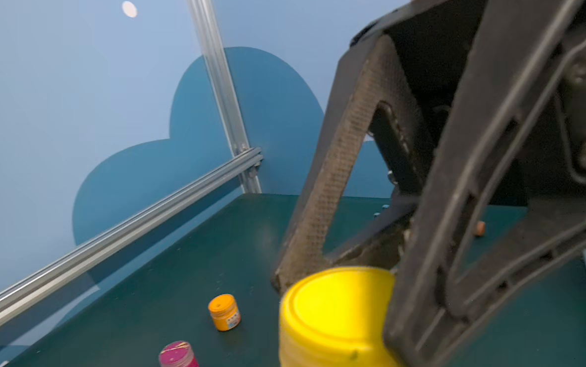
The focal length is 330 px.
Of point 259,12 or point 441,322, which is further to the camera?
point 259,12

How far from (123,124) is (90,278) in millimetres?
246

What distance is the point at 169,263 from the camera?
61.6cm

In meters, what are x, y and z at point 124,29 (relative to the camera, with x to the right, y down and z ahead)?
(-0.279, -0.241, 0.644)

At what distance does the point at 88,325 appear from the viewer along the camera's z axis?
0.509m

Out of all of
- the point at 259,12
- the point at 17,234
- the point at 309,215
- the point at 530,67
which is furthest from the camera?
the point at 259,12

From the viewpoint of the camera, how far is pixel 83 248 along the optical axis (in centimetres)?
56.8

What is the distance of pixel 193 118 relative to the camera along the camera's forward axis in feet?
2.489

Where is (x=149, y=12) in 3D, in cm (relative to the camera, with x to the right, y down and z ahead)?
(-25.1, -28.4, 67.7)

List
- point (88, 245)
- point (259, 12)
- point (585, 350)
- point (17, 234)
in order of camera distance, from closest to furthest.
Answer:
point (585, 350) < point (17, 234) < point (88, 245) < point (259, 12)

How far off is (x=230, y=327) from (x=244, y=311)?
31 mm

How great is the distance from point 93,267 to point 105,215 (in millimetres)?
83

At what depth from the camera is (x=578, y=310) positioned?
32.7 centimetres

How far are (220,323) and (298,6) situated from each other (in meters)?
0.541

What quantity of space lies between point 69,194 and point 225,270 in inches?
10.34

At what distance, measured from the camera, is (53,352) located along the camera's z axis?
47.4cm

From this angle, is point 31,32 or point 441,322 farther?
point 31,32

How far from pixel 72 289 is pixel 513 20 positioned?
652 millimetres

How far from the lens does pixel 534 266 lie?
0.243 ft

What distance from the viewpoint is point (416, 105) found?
0.114 meters

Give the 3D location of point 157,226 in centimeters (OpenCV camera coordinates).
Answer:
(-24.7, 8.0, 67.2)

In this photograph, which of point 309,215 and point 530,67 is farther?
point 309,215

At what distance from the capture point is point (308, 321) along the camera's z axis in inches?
2.55
